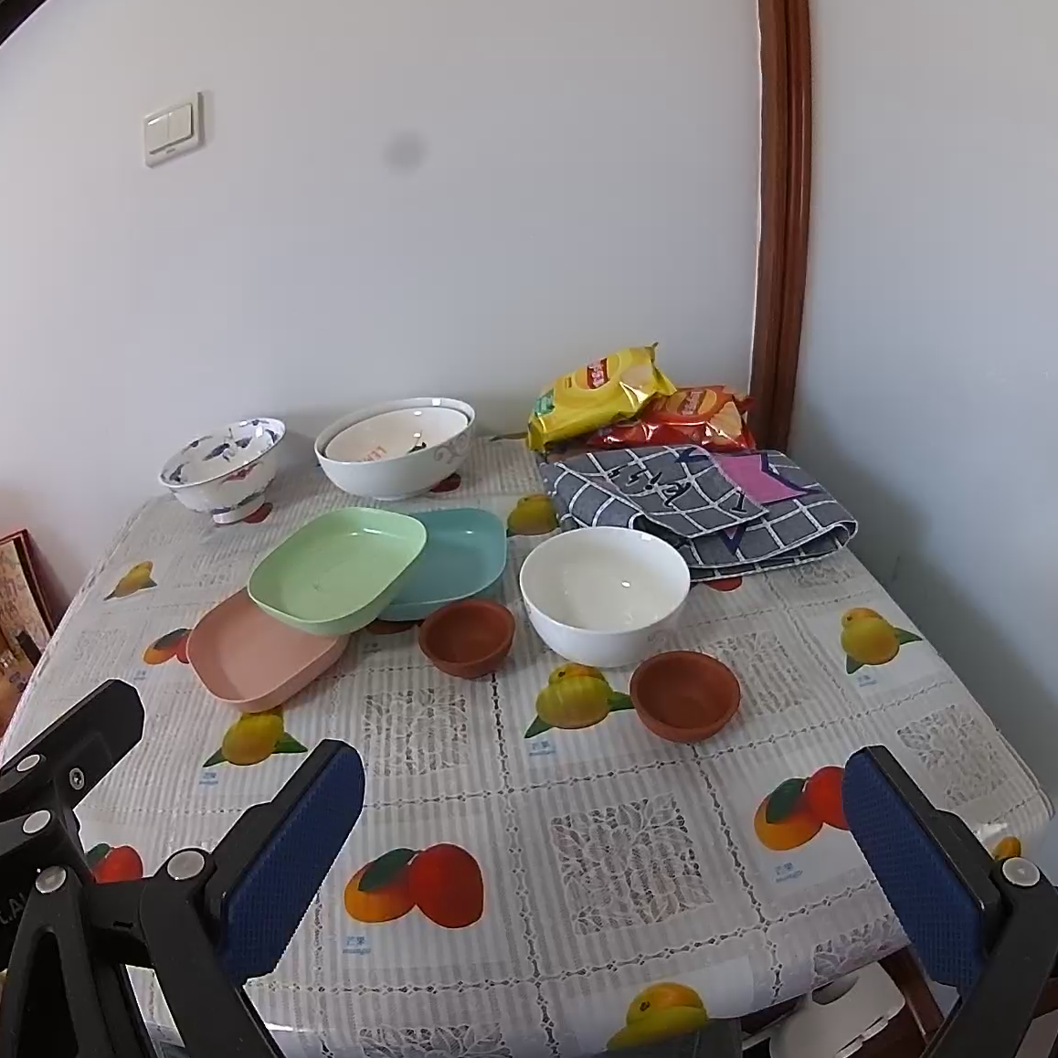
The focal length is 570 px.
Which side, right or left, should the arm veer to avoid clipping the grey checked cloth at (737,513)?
left
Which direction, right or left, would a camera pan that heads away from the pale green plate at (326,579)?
right
